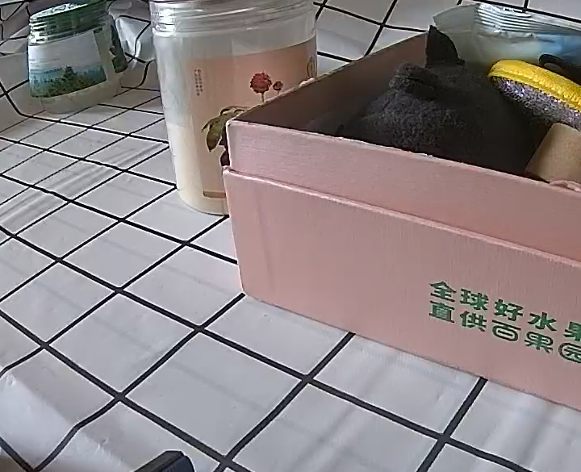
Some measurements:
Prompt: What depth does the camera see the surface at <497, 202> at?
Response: 0.147m.

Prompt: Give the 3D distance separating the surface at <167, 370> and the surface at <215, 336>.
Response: 0.022m.

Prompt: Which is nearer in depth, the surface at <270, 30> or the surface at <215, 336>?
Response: The surface at <215, 336>.

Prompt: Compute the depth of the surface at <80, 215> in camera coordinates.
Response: 0.316m.

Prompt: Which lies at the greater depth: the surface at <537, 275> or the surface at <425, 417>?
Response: The surface at <425, 417>.

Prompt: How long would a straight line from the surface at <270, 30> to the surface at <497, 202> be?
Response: 0.144m.

